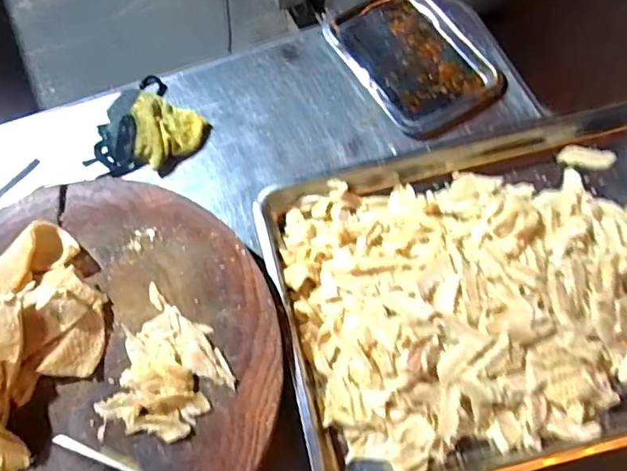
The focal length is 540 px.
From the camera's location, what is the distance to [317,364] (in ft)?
2.154

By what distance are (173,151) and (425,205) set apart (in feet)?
1.199

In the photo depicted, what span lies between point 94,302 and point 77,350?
56mm

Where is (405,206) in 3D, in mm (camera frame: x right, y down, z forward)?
(117, -40, 704)

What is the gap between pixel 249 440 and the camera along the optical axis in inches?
22.73

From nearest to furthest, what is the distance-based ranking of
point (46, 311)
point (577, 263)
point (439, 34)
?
point (46, 311)
point (577, 263)
point (439, 34)

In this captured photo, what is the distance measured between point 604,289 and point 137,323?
0.559 metres

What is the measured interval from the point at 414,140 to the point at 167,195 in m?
0.358

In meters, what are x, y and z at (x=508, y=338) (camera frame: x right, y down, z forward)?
(0.216, 0.113, 0.618)

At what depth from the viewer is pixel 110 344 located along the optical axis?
617mm

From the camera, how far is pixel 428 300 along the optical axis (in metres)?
0.636

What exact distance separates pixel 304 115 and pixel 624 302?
0.488 meters

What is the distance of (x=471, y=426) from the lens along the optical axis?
61.5 centimetres

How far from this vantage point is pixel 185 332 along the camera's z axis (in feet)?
2.004

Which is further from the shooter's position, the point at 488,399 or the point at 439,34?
the point at 439,34

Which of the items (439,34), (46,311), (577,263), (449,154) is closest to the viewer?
(46,311)

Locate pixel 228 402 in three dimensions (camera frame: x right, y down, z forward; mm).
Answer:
(-94, 180, 591)

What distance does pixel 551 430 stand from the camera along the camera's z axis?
625mm

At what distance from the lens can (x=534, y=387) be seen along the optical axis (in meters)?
0.623

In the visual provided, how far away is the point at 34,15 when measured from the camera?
6.424ft

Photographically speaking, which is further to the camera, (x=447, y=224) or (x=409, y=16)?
(x=409, y=16)

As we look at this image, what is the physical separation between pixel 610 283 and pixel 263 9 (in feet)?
5.211

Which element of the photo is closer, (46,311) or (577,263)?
(46,311)
